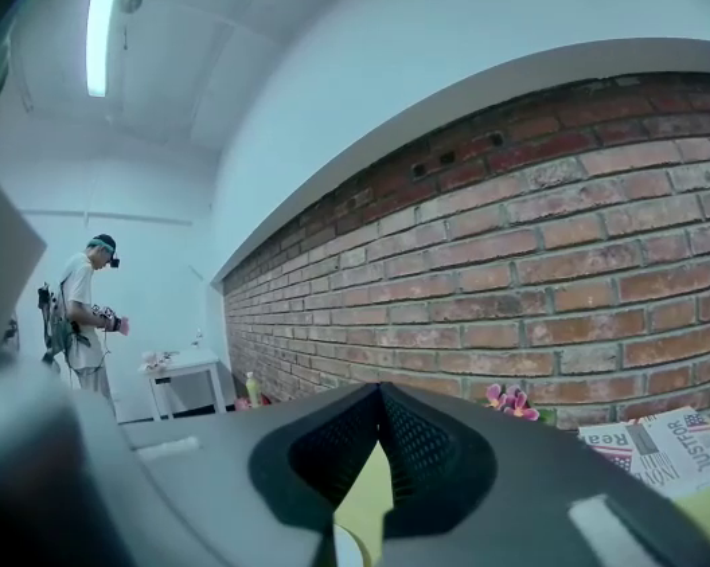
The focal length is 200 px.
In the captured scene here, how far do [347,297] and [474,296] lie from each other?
0.373 m

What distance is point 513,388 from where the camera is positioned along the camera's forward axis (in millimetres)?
250

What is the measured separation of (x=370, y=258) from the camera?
563 millimetres

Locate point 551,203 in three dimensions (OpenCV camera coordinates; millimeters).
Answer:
(348, -149, 253)

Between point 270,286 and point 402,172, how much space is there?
0.872 meters

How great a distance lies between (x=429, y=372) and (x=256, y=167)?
117.7cm

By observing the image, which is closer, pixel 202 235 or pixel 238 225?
pixel 238 225

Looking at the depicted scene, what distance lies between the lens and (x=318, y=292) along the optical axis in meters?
0.747

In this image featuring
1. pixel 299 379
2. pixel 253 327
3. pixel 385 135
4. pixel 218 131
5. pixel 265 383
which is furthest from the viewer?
pixel 218 131

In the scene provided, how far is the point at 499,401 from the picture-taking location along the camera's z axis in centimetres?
23.5

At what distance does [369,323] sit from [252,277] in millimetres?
1055

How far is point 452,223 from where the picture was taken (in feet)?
1.301

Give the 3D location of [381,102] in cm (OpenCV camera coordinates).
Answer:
(4.6, -40.3, 36.4)

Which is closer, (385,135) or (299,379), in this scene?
(385,135)

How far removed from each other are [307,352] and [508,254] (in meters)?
0.767

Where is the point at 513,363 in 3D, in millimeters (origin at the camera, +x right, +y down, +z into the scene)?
(296, 154, 302)

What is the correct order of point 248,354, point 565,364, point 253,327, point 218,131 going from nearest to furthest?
point 565,364 → point 253,327 → point 248,354 → point 218,131

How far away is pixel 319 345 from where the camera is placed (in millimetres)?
741

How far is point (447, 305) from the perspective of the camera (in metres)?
0.404

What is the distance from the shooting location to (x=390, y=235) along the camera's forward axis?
1.695ft

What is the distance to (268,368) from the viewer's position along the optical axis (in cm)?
114.4

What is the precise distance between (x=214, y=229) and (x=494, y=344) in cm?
234.5

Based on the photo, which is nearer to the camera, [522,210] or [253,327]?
[522,210]
